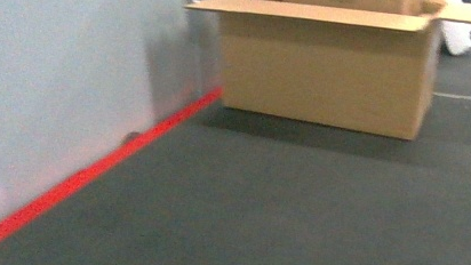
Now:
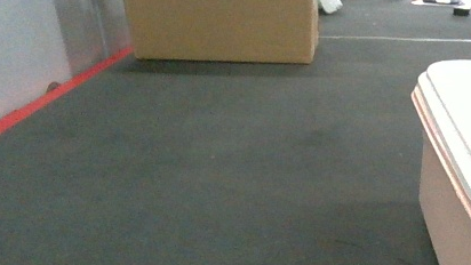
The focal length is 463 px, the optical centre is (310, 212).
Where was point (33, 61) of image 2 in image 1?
[111, 114]
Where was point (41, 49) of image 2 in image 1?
[122, 100]
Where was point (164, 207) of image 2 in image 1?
out of view
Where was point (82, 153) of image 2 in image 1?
[113, 260]
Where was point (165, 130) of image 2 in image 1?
[212, 236]
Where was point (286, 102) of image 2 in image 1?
[365, 207]
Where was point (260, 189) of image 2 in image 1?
out of view
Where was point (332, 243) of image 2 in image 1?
out of view
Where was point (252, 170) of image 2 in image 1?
out of view
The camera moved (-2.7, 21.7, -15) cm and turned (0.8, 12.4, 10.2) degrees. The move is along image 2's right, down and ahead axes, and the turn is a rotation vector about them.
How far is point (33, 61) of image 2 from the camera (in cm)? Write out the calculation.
Same point in image 1: (111, 114)
Lens distortion: small
Corrected for the turn = (111, 114) rotated by (-0.8, -12.4, -10.2) degrees = (-38, 159)
Disparity in y = 159 − 61 = 98 px
Pixels from centre = 159 − 212 = -53 px
Depth = (focal length × move down − pixels from centre × move ahead) ÷ disparity = (463 × 21.7 − (-53) × (-15)) ÷ 98 = (10047.1 − 795) ÷ 98 = 9252.1 ÷ 98 = 94.4 cm
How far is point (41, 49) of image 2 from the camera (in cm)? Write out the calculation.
Same point in image 1: (122, 100)
Lens distortion: small
Corrected for the turn = (122, 100) rotated by (-0.8, -12.4, -10.2) degrees = (-26, 142)
Disparity in y = 142 − 49 = 93 px
Pixels from centre = 142 − 212 = -70 px
Depth = (focal length × move down − pixels from centre × move ahead) ÷ disparity = (463 × 21.7 − (-70) × (-15)) ÷ 93 = (10047.1 − 1050) ÷ 93 = 8997.1 ÷ 93 = 96.7 cm
